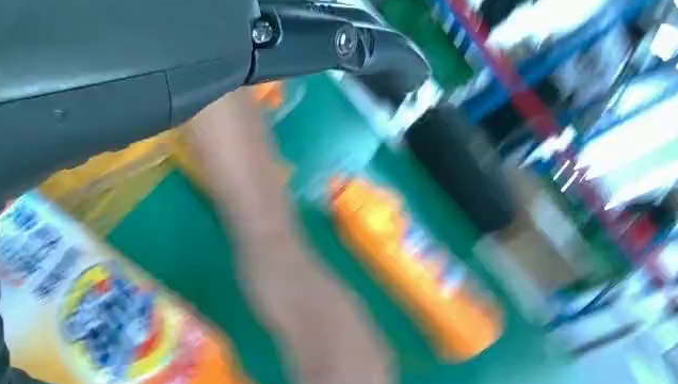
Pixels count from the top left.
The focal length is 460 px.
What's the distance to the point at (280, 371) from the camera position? ~38.1 cm
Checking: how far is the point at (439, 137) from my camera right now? ~84.7 cm
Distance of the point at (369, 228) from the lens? ~52.8 cm
